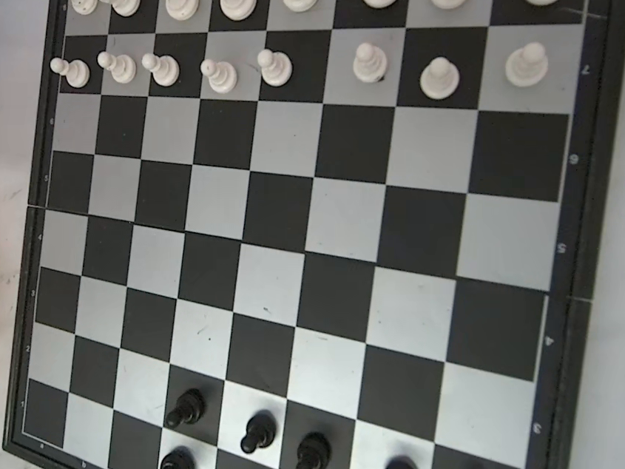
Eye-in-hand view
more remote of the surface at (276,61) and the surface at (26,327): The surface at (26,327)
direct distance the surface at (26,327)–the surface at (104,425): 0.084 m
the surface at (276,61) to the surface at (552,37) straight line: 0.121 m
